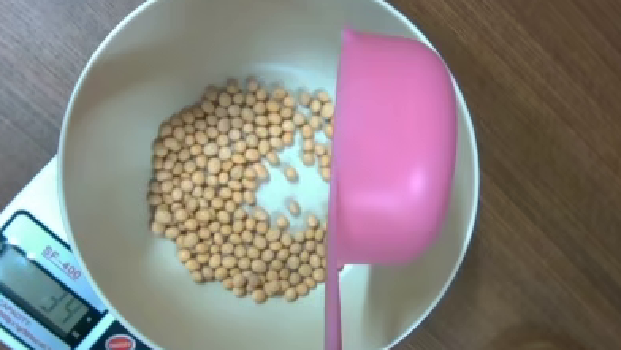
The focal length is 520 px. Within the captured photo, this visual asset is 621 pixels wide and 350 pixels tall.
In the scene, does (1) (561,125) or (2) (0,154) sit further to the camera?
(1) (561,125)

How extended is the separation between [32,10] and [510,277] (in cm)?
32.6

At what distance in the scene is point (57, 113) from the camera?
0.29 m

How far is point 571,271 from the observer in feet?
1.08

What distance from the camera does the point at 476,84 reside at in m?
0.33

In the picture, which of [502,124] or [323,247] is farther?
[502,124]

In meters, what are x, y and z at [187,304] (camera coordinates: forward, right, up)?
(0.237, -0.056, -0.060)

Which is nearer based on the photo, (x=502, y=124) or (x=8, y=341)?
(x=8, y=341)

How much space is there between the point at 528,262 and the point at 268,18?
0.22 meters

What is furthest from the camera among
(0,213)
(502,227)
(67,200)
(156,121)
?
(502,227)

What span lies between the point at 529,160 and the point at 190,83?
21.9 centimetres

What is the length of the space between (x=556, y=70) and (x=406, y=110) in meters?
0.26

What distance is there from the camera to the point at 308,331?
0.24m

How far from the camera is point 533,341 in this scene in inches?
12.65

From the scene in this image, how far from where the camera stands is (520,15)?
0.34 meters

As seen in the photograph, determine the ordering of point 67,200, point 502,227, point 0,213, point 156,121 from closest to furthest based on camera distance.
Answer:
1. point 67,200
2. point 156,121
3. point 0,213
4. point 502,227

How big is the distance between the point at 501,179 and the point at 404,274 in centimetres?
13.0

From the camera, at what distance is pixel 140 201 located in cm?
24.9

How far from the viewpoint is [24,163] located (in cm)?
29.0

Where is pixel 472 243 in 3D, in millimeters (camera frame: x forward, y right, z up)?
(321, 104, -44)

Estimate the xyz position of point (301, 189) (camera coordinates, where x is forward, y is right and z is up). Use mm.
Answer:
(268, -4, -8)

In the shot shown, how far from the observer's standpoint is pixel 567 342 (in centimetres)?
32.5

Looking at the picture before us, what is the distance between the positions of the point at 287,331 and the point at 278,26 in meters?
0.14
